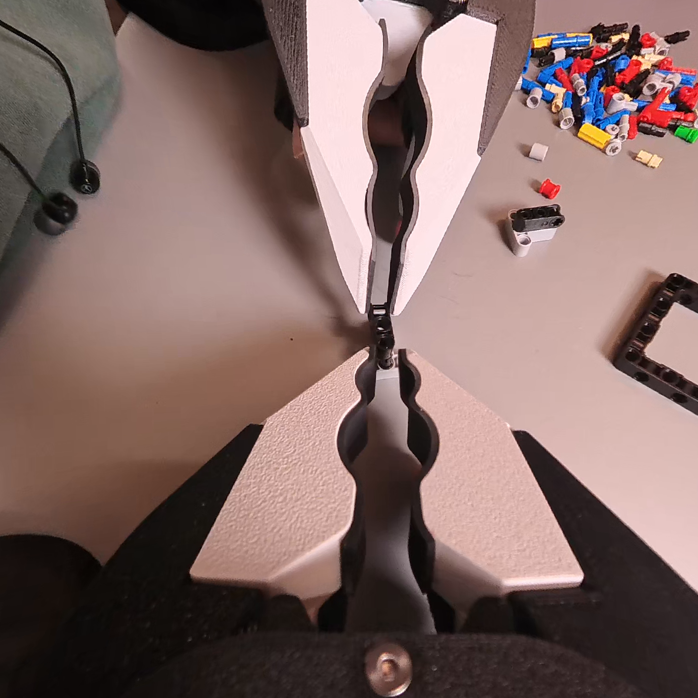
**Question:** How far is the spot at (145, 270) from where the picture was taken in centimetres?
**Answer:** 21.6 centimetres

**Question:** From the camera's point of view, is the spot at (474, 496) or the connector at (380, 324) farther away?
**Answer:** the connector at (380, 324)

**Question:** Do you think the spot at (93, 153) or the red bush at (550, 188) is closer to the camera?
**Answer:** the red bush at (550, 188)

